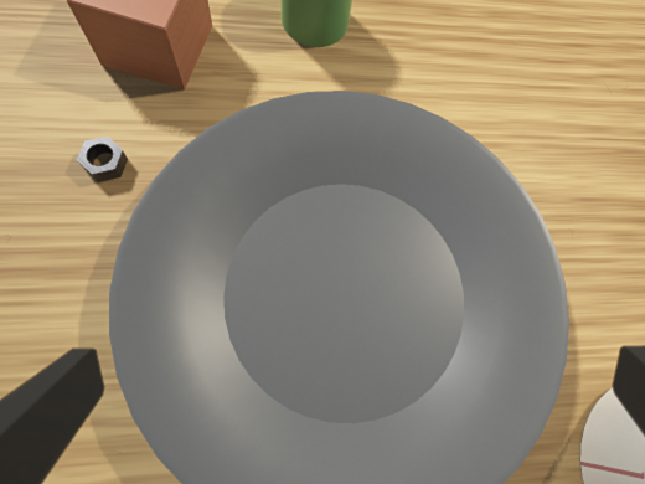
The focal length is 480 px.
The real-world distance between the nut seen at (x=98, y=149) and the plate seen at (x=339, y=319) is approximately 5.0 in.
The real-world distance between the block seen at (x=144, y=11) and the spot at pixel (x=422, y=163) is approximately 5.1 in.
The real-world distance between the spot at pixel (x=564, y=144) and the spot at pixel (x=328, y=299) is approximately 5.8 in.
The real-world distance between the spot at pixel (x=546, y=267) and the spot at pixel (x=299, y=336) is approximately 4.3 in.
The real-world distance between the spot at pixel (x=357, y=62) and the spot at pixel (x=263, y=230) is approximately 4.1 in.
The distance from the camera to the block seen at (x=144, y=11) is 7.7 in.
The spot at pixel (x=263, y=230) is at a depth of 8.2 in.
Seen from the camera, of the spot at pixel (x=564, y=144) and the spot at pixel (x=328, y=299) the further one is the spot at pixel (x=564, y=144).
